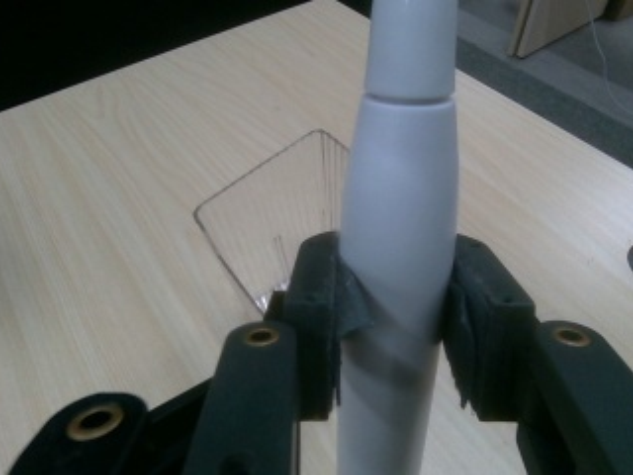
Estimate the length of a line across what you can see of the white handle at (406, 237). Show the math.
Actual size ~ 2.3 cm
Endpoints: (341, 235), (456, 240)
Size in pixels = sqrt((456 - 341)**2 + (240 - 235)**2) = 115 px
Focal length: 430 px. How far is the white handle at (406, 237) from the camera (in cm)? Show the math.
Distance from the camera = focal length * actual size / size in pixels = 430 * 2.3 / 115 = 8.6 cm
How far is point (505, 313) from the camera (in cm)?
7.2
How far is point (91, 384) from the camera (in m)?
0.28
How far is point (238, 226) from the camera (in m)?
0.26
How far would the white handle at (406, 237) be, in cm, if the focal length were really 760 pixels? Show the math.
Distance from the camera = focal length * actual size / size in pixels = 760 * 2.3 / 115 = 15.2 cm
